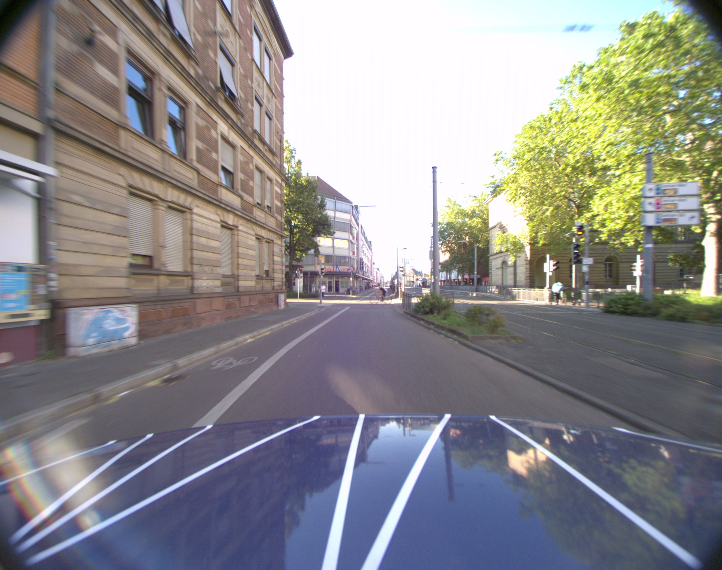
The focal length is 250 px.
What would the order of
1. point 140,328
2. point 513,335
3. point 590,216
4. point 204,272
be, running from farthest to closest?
point 590,216, point 204,272, point 513,335, point 140,328

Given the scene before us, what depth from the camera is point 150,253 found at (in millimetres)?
7511

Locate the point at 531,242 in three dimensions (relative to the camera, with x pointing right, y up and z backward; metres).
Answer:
(21.06, 5.58, -31.51)

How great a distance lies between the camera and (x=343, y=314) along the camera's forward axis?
1408cm

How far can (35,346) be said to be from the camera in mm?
4847

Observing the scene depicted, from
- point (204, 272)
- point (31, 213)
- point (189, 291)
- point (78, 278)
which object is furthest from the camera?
point (204, 272)

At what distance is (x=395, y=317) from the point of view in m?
13.5

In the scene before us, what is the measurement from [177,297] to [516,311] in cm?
1686

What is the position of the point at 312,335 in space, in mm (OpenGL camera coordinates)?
(-1702, -1620, -8640)

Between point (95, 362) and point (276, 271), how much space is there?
10.4 m

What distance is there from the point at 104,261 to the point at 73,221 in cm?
97

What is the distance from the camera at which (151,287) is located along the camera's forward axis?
24.6 ft

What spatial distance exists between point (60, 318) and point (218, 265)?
5180mm

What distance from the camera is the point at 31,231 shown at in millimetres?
4841

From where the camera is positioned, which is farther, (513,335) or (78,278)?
(513,335)

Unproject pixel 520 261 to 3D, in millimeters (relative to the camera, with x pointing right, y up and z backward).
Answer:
(21187, 3553, -33925)

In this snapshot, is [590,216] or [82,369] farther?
[590,216]

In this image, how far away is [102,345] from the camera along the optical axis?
5.54m

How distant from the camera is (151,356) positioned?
19.0ft

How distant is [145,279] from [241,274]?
15.2 ft

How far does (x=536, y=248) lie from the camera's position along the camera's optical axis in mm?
26090

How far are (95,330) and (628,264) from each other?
4620 centimetres

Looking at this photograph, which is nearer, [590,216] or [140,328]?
[140,328]
